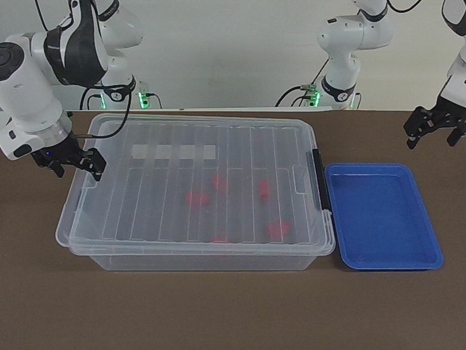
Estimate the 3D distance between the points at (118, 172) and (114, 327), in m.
0.36
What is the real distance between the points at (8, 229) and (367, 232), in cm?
97.7
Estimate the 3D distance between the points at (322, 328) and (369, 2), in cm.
90.4
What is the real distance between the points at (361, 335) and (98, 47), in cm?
82.8
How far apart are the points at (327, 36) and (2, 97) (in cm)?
92.9
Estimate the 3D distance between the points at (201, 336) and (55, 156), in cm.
50.9
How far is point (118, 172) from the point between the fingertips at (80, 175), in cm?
8.7
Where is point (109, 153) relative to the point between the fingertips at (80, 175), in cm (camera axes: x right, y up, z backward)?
4.9, 5.6, -6.2
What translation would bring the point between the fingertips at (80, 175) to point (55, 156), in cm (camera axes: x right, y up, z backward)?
0.7, 3.8, 13.4
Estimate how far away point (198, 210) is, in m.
0.81
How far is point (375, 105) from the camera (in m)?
2.11
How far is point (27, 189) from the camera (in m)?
1.04
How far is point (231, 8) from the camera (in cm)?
159.4
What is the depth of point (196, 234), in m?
0.77
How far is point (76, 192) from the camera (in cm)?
82.3
